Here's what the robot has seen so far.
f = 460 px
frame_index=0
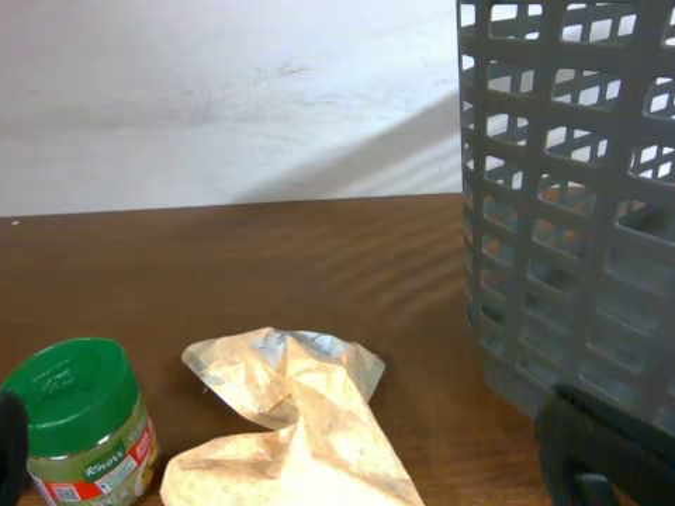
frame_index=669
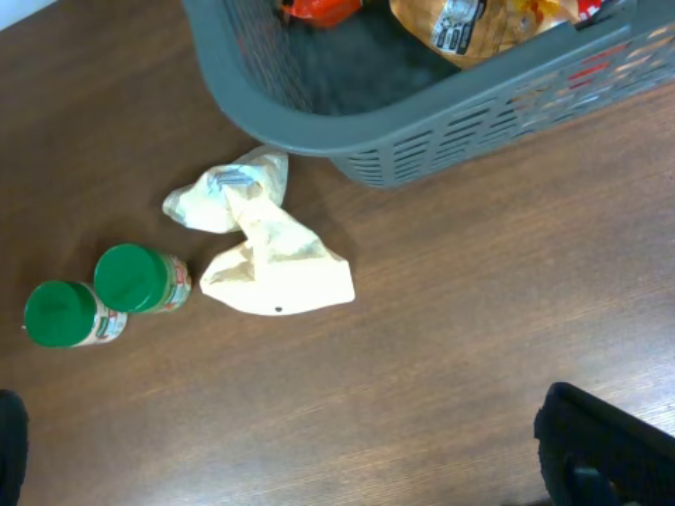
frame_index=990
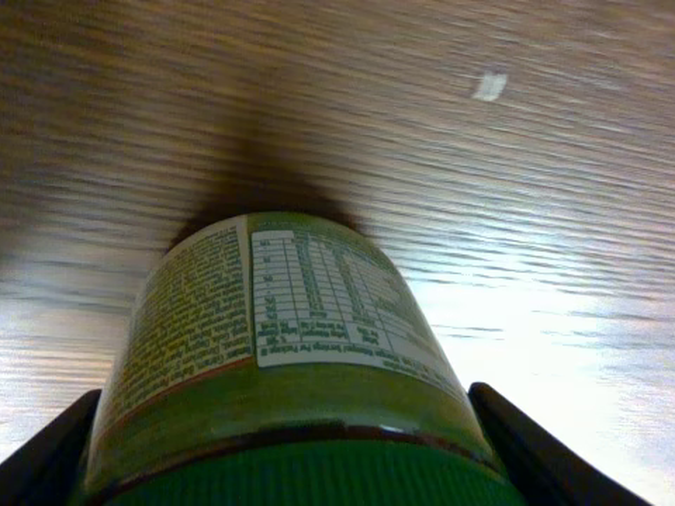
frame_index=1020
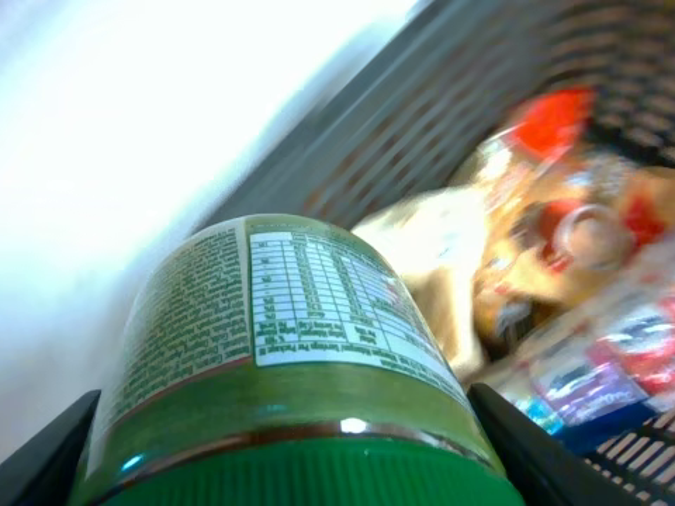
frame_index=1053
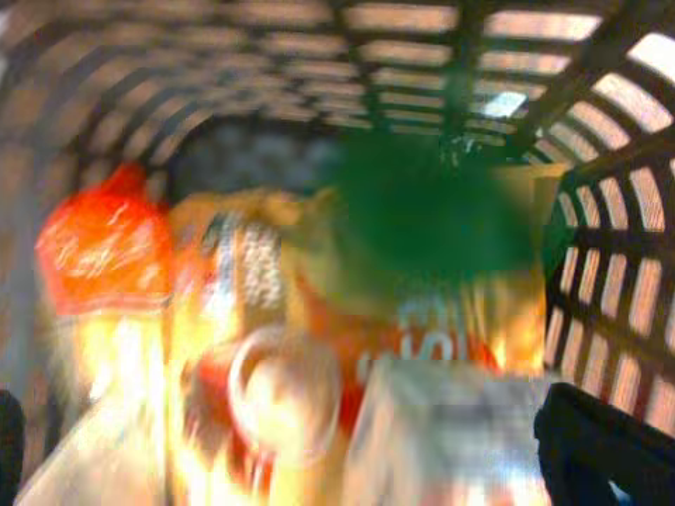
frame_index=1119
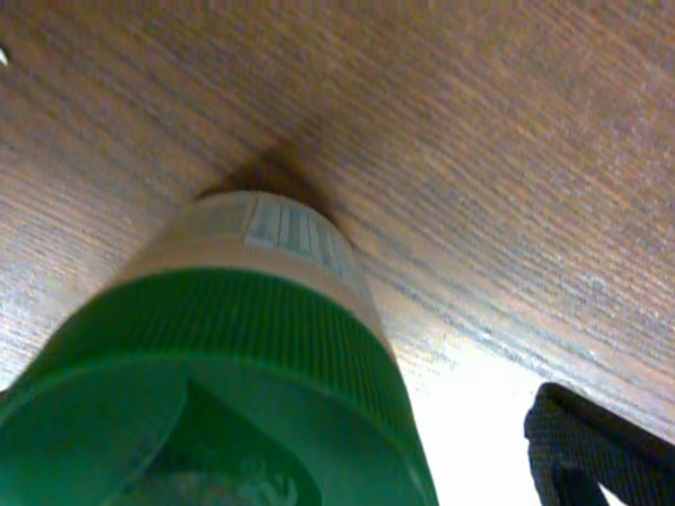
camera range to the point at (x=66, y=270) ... 133 millimeters
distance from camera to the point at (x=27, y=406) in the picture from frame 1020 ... 530 millimeters
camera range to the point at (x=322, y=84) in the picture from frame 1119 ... 122 millimeters
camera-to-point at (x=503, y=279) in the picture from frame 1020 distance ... 380 millimeters
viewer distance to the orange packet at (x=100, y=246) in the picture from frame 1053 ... 200 millimeters
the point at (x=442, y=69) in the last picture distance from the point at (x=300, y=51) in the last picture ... 38 millimeters
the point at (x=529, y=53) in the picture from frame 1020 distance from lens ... 358 millimeters
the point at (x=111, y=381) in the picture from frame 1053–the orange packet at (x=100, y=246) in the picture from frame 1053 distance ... 68 millimeters
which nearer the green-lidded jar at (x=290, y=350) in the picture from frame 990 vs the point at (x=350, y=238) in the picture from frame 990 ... the green-lidded jar at (x=290, y=350) in the picture from frame 990
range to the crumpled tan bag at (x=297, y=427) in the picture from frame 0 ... 229 millimeters
